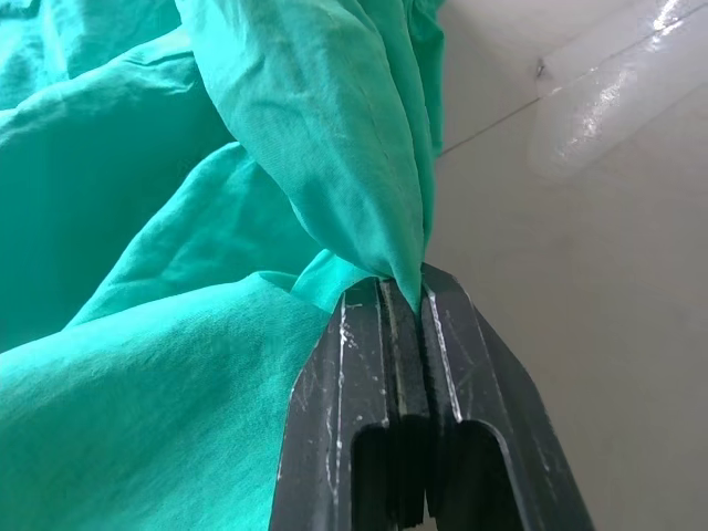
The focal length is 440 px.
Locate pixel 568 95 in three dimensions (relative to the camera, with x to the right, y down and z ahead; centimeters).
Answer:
(9.8, -7.7, 19.8)

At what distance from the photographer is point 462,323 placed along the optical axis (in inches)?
2.69

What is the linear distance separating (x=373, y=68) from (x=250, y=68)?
25 mm

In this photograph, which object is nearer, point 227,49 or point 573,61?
point 227,49

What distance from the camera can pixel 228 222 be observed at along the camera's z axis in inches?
4.63

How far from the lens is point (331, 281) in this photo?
105 mm

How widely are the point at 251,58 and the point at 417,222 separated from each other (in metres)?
0.048

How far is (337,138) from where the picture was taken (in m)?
0.080

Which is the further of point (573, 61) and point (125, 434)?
point (573, 61)

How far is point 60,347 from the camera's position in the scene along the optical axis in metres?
0.084

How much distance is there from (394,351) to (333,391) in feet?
0.041

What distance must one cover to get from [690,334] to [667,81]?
5.12 inches

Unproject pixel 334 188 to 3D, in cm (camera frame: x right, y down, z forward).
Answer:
(-0.4, -1.4, 8.3)

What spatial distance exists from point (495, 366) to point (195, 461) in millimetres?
59

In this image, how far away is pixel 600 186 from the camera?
174 mm

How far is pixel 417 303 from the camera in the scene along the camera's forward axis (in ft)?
0.247

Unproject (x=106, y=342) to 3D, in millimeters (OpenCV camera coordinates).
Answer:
(-49, 15, 85)

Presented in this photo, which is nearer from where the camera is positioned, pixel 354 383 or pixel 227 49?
pixel 354 383

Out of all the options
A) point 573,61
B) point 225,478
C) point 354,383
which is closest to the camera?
point 354,383

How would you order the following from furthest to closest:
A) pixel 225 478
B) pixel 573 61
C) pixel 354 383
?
pixel 573 61 → pixel 225 478 → pixel 354 383

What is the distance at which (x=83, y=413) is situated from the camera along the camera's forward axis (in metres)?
0.078

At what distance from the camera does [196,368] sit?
0.281ft

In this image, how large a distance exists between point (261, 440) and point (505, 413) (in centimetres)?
4.8
